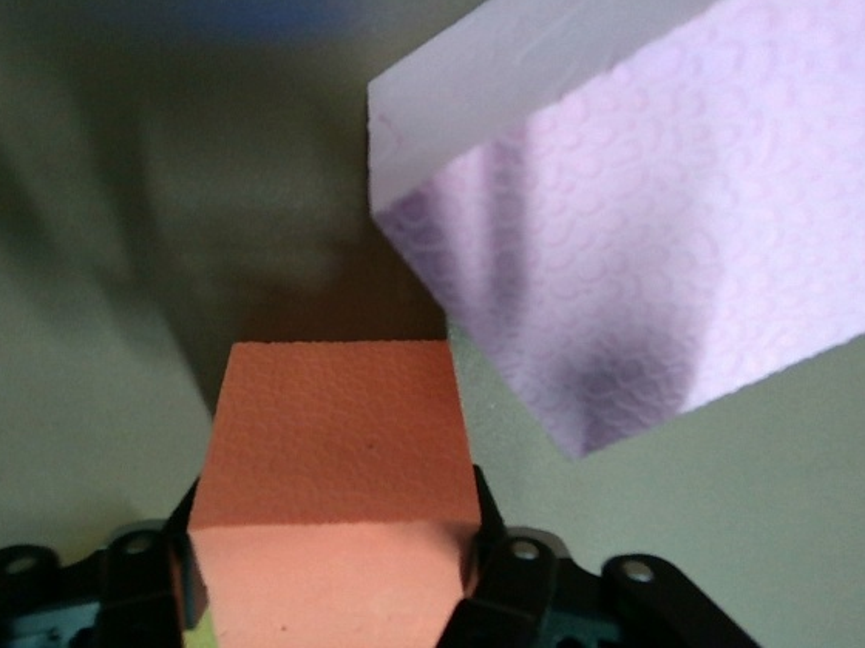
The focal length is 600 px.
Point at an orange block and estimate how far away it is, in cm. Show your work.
Position in the image: (335, 520)
Opposite edges: (196, 494), (476, 494)
Size in pixels = 476 − 196 = 280 px
Actual size ≈ 5.7 cm
Distance from the camera = focal length × actual size / size in pixels = 600 × 5.7 / 280 = 12.2 cm
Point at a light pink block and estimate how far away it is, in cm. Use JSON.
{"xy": [623, 158], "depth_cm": 7.3}
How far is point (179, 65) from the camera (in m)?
0.124
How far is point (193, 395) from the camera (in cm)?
17.3
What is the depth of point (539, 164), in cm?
7.3
